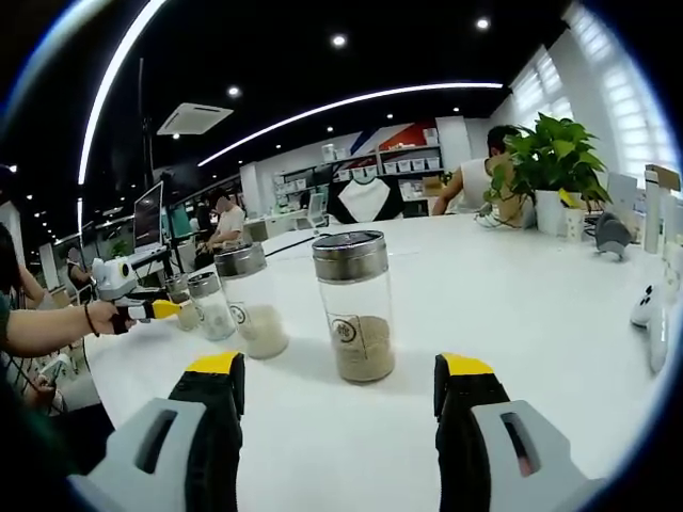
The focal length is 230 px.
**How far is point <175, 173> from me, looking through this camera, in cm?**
Around 157.8 cm

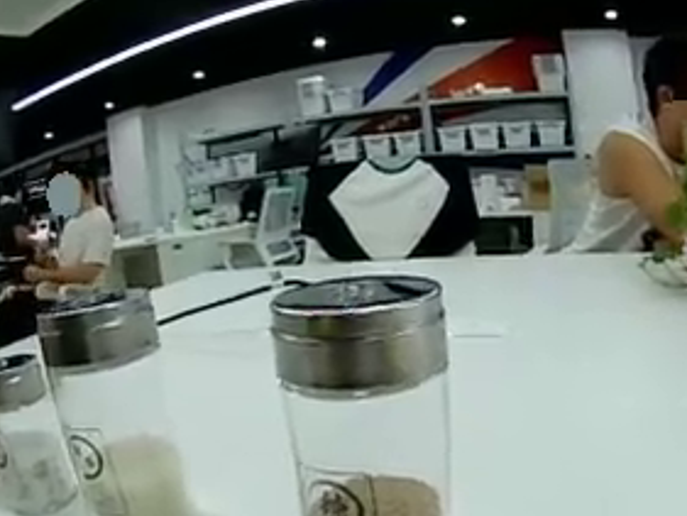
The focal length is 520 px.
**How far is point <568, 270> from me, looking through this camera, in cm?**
Around 85.5 cm

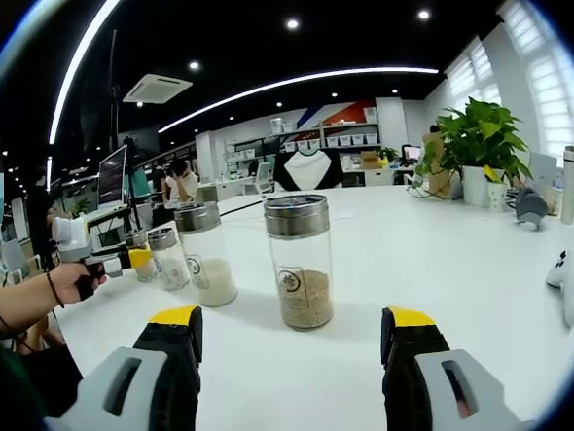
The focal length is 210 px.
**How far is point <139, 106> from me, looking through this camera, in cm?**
Around 268.6 cm

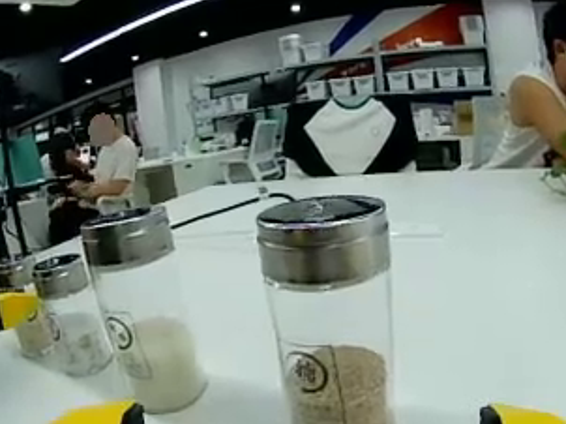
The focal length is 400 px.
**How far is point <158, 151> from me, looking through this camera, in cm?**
Around 578.2 cm

